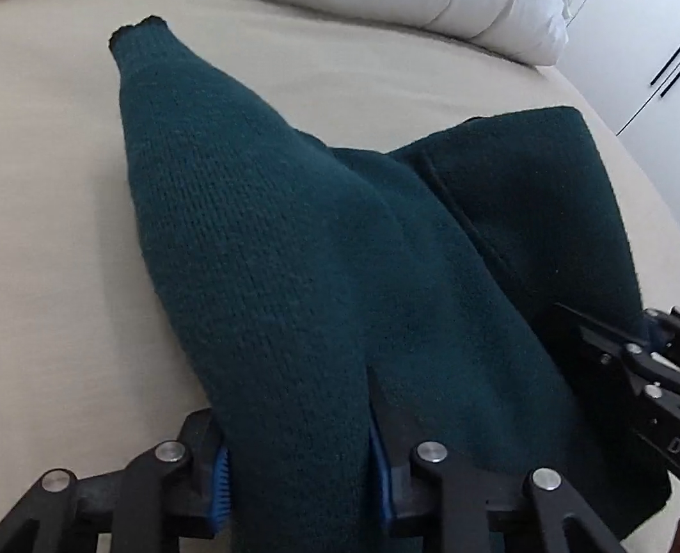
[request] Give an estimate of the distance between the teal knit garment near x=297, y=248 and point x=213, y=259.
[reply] around 2.3cm
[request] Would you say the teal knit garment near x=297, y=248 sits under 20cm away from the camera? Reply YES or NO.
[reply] YES
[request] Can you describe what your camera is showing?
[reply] A dark teal knit garment lies on a cream-colored bed, with black gripper jaws around part of it, another black gripper at the right, and a white pillow-like item and white cabinet doors behind.
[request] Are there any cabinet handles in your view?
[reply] Yes, dark ones.
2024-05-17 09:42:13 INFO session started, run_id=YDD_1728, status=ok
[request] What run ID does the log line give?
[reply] The run ID is YDD_1728.
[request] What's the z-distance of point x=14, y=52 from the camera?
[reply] around 20.0cm
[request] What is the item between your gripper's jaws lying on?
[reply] The dark teal knit garment is lying on a cream-colored, bed-like surface.
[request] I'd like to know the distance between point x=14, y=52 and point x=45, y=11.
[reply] around 9.2cm
